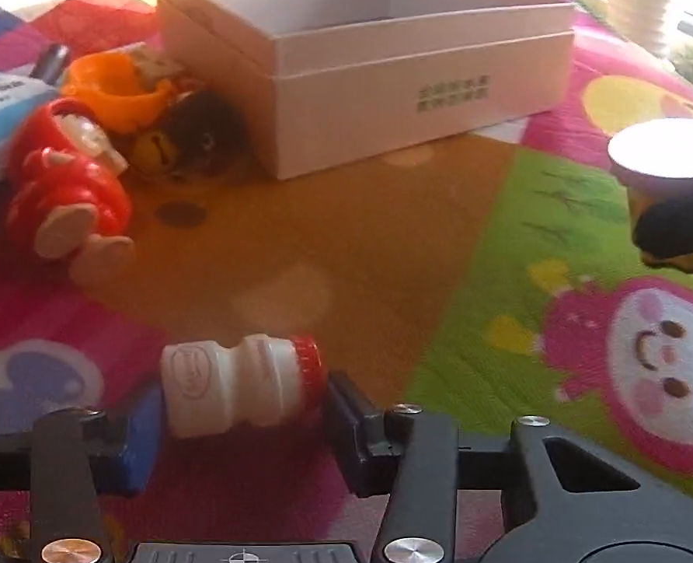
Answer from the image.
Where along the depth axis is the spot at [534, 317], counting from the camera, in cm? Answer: 20.5 cm
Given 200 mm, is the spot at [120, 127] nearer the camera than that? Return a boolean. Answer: False
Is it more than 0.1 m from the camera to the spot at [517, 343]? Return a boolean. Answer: True
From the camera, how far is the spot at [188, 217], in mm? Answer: 240 mm
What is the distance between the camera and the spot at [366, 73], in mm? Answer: 247 mm
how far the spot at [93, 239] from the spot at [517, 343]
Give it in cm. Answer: 15.3 cm
